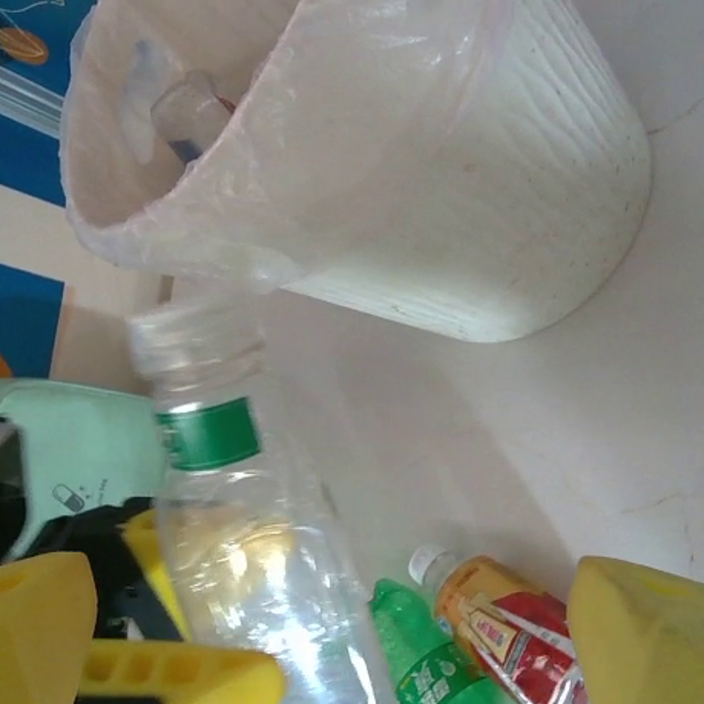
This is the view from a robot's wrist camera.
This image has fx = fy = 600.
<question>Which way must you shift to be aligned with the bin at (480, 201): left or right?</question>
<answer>right</answer>
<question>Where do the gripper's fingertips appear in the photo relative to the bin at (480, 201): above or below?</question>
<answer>below</answer>
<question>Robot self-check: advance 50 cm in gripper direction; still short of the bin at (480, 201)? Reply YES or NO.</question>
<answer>NO</answer>
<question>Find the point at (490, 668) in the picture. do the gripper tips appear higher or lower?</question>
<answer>higher</answer>
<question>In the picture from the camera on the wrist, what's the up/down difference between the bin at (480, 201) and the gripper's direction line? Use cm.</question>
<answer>up by 1.2 cm</answer>
